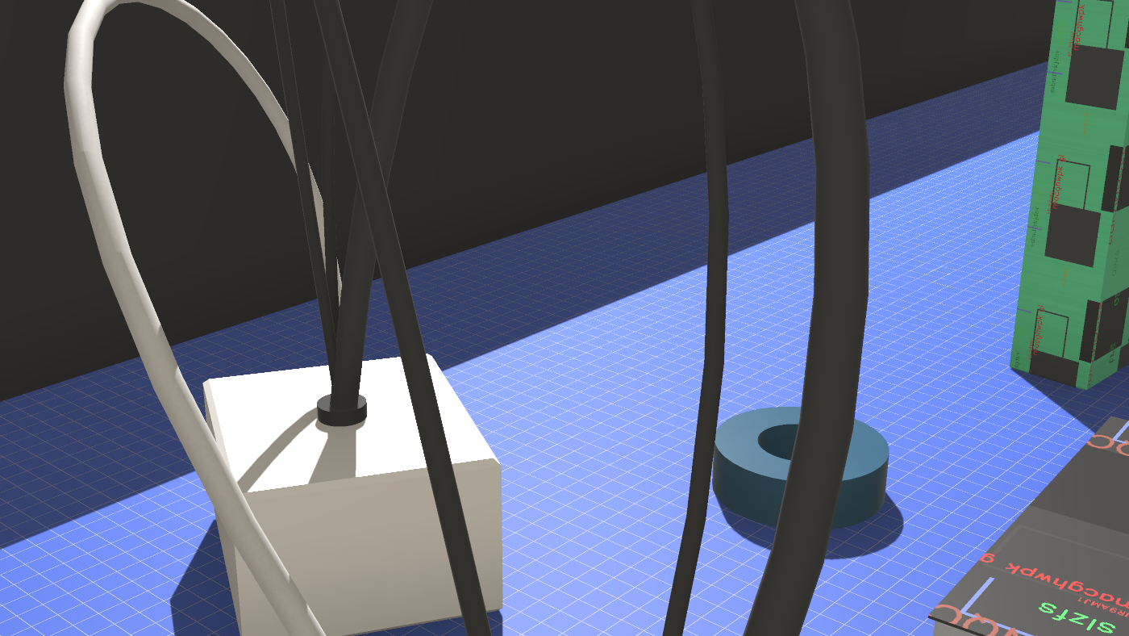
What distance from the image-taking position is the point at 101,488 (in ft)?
1.735

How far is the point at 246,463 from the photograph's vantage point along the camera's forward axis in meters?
0.429

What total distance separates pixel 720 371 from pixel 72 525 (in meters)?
0.331

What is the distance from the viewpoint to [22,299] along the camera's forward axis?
24.57 inches

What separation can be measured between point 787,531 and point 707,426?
0.024 metres

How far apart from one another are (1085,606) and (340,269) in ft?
1.471

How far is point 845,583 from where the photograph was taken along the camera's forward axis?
0.470 metres

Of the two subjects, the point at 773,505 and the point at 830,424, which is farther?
the point at 773,505

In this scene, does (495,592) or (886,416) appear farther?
(886,416)

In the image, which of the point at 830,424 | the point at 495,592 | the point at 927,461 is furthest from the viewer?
the point at 927,461

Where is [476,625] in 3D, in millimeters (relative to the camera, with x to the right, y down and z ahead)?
(-13, 45, 210)

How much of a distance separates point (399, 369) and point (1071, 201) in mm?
298

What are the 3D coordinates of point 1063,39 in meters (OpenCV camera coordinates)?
(0.205, -0.115, 0.586)

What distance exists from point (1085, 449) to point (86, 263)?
1.416 feet

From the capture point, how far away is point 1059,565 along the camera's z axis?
17.64 inches

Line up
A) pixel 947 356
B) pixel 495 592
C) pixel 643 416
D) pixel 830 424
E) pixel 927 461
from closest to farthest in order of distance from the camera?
pixel 830 424
pixel 495 592
pixel 927 461
pixel 643 416
pixel 947 356

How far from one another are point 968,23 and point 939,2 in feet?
0.208

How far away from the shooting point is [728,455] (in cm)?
51.5

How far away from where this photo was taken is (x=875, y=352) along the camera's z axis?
659 millimetres

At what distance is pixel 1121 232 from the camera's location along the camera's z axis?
60.1cm

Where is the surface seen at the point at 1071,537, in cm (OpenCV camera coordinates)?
(16.5, 7.2, 46.4)

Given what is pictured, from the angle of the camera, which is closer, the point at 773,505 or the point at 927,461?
the point at 773,505

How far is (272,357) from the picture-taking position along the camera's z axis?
64.9 centimetres
